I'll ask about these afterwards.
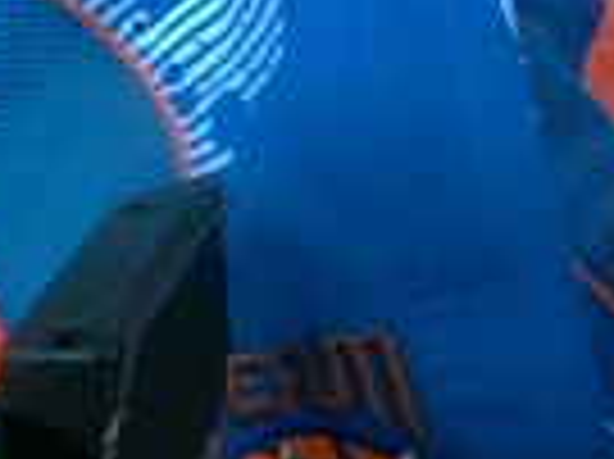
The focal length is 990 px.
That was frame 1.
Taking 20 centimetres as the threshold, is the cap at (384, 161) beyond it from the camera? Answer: no
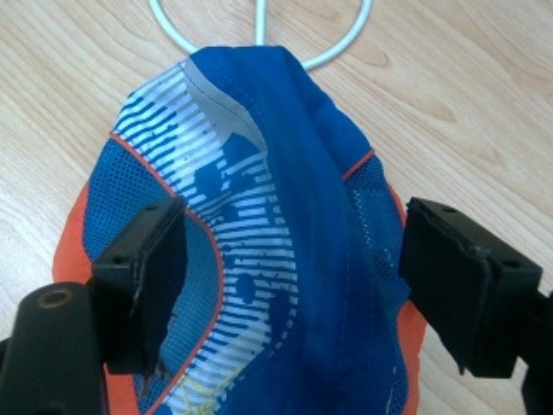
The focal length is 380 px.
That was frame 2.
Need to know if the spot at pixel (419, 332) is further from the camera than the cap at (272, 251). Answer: yes
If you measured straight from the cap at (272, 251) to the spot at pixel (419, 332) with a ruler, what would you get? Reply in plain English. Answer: The 3D distance between the cap at (272, 251) and the spot at pixel (419, 332) comes to 7.8 centimetres.
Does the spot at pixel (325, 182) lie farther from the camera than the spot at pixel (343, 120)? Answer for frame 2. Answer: no
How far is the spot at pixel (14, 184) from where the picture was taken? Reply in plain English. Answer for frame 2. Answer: Measured from the camera, the spot at pixel (14, 184) is 18.6 centimetres away.
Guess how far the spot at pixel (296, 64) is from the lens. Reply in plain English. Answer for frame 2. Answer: The spot at pixel (296, 64) appears at a camera distance of 14.6 centimetres.
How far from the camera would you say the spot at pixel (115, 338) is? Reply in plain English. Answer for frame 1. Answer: The distance from the camera to the spot at pixel (115, 338) is 7.3 centimetres.
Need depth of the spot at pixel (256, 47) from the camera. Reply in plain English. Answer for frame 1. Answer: The range from the camera to the spot at pixel (256, 47) is 17.1 centimetres.
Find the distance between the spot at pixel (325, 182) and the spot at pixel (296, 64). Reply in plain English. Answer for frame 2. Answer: A straight line from the spot at pixel (325, 182) to the spot at pixel (296, 64) would be 5.3 centimetres long.
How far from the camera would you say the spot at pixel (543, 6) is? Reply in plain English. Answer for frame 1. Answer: The camera is separated from the spot at pixel (543, 6) by 16.4 centimetres.
